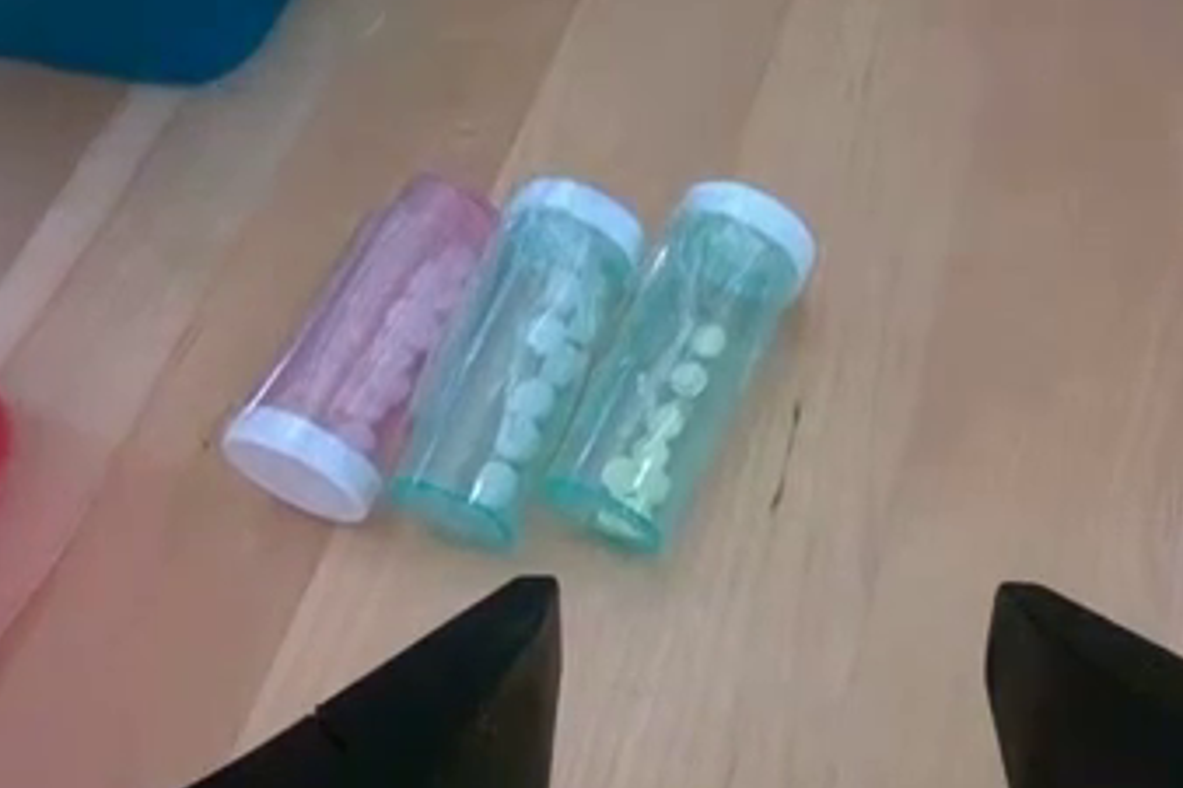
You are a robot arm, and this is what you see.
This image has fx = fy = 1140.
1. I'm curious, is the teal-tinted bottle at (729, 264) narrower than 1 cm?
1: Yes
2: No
2
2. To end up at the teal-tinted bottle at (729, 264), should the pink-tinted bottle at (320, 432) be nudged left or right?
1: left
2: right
2
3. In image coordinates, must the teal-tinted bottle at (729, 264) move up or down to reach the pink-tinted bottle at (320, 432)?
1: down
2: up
1
